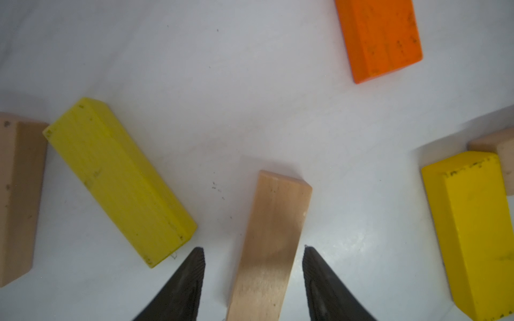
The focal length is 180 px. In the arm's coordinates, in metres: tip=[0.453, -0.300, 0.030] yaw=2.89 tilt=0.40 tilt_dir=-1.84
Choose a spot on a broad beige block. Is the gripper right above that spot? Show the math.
Broad beige block: pixel (282, 194)
Spot straight below the gripper: (254, 255)
Gap right in the picture ≈ 0.015 m
Gap up in the picture ≈ 0.032 m
Picture right, in the arm's axes = (cos(yaw), sin(yaw)) = (cos(2.89), sin(2.89)) = (-0.969, 0.249)
Picture up, in the arm's axes = (-sin(yaw), cos(yaw)) = (-0.249, -0.969)
Move = gap right × picture right + gap up × picture up = 0.015 × (-0.969, 0.249) + 0.032 × (-0.249, -0.969) = (-0.023, -0.027) m
Target = tip + move = (0.453, -0.300) + (-0.023, -0.027) = (0.430, -0.327) m
Length of the move = √((-0.023)² + (-0.027)²) = 0.035 m
Lined up (within 0.02 m)? 0.035 ≥ 0.02, so no
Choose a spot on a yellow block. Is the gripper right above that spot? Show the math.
Yellow block: pixel (88, 136)
Spot straight below the gripper: (254, 255)
Gap right in the picture ≈ -0.085 m
Gap up in the picture ≈ 0.061 m
Picture right, in the arm's axes = (cos(yaw), sin(yaw)) = (cos(2.89), sin(2.89)) = (-0.969, 0.249)
Picture up, in the arm's axes = (-sin(yaw), cos(yaw)) = (-0.249, -0.969)
Move = gap right × picture right + gap up × picture up = -0.085 × (-0.969, 0.249) + 0.061 × (-0.249, -0.969) = (0.067, -0.080) m
Target = tip + move = (0.453, -0.300) + (0.067, -0.080) = (0.520, -0.380) m
Length of the move = √(0.067² + (-0.080)²) = 0.104 m
Lined up (within 0.02 m)? 0.104 ≥ 0.02, so no
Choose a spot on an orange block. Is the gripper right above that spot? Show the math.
Orange block: pixel (379, 28)
Spot straight below the gripper: (254, 255)
Gap right in the picture ≈ 0.061 m
Gap up in the picture ≈ 0.109 m
Picture right, in the arm's axes = (cos(yaw), sin(yaw)) = (cos(2.89), sin(2.89)) = (-0.969, 0.249)
Picture up, in the arm's axes = (-sin(yaw), cos(yaw)) = (-0.249, -0.969)
Move = gap right × picture right + gap up × picture up = 0.061 × (-0.969, 0.249) + 0.109 × (-0.249, -0.969) = (-0.086, -0.090) m
Target = tip + move = (0.453, -0.300) + (-0.086, -0.090) = (0.367, -0.390) m
Length of the move = √((-0.086)² + (-0.090)²) = 0.124 m
Lined up (within 0.02 m)? 0.124 ≥ 0.02, so no
